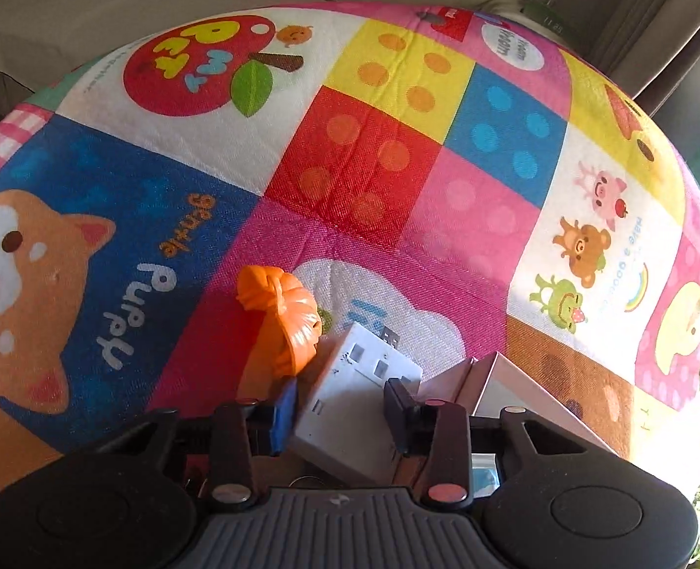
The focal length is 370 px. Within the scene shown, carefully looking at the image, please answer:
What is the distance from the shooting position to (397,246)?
0.258 meters

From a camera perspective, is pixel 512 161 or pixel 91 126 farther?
pixel 512 161

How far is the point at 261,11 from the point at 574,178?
31.9 cm

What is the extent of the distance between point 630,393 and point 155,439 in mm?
409

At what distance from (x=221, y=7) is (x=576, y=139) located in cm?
69.8

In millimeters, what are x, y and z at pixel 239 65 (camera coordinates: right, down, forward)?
(-81, -165, 230)

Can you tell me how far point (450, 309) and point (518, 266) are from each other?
8.1 cm

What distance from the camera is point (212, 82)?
0.741ft

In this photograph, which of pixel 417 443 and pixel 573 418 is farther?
pixel 573 418

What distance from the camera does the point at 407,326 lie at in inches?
8.92

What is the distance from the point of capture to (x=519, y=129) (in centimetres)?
26.5

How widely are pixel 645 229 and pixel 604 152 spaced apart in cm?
9.2

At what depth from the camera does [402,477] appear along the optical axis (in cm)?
12.9

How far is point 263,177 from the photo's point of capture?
23.8 centimetres

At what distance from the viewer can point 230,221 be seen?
219mm

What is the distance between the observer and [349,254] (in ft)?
0.785

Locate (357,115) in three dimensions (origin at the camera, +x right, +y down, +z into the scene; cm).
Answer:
(0.6, -12.2, 24.4)

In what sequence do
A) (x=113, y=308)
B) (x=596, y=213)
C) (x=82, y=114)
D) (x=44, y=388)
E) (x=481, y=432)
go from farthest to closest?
(x=596, y=213) > (x=82, y=114) > (x=113, y=308) > (x=44, y=388) > (x=481, y=432)

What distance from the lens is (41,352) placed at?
13.8 cm

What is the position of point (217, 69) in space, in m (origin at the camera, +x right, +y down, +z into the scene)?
(-0.097, -0.162, 0.227)

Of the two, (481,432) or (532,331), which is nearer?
(481,432)

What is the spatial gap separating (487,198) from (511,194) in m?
0.023

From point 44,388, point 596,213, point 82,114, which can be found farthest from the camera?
point 596,213
